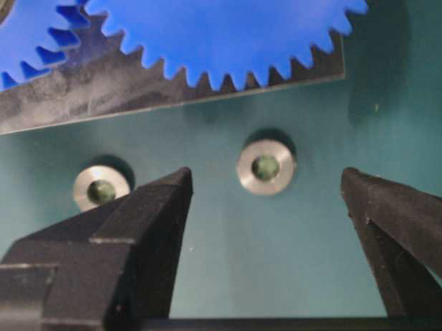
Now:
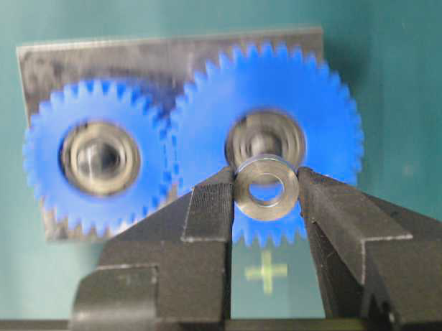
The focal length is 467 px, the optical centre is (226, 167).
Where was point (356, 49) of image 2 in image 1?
out of view
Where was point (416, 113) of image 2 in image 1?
out of view
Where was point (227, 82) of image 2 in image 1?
out of view
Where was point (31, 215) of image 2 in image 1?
out of view
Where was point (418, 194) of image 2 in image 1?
out of view
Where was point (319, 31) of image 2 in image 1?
out of view
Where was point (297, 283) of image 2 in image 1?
[311, 182]
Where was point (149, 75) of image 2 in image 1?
out of view
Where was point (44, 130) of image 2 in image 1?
out of view
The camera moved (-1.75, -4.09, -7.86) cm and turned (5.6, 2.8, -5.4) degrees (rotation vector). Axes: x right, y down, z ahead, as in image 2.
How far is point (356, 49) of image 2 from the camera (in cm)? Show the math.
Same point in image 1: out of view, so can't triangulate
Depth ≈ 25.6 cm
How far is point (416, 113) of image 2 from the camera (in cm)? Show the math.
Same point in image 1: out of view, so can't triangulate
Depth ≈ 26.4 cm
